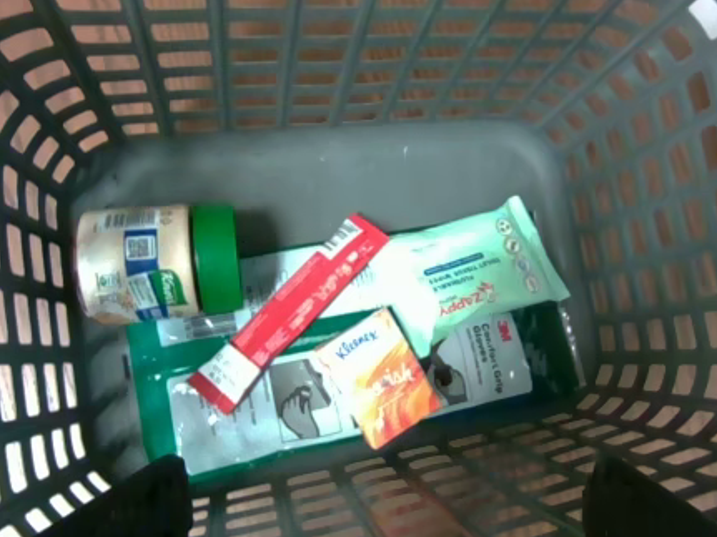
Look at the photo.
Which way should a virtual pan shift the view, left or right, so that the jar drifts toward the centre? Left.
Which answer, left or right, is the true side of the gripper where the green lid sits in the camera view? Left.
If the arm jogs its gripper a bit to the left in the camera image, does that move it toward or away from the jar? Toward.
